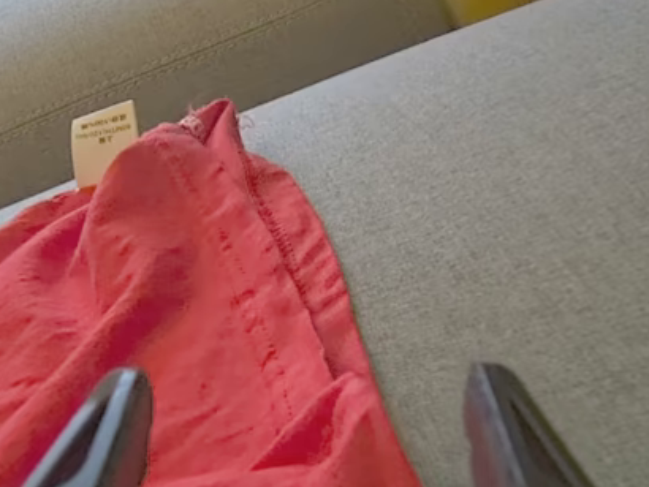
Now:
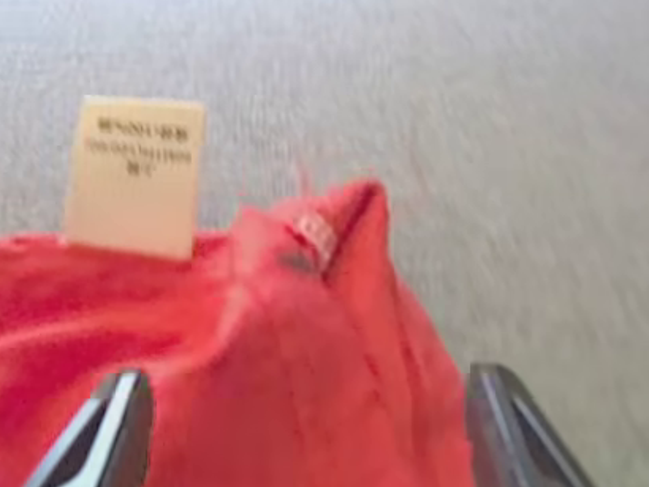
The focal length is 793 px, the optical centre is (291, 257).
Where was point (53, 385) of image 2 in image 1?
out of view
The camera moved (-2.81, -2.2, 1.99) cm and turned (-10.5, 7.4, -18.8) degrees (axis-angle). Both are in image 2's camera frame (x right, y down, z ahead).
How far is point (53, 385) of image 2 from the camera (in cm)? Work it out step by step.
In image 1: out of view, so can't triangulate
Depth by eye ≈ 14.9 cm
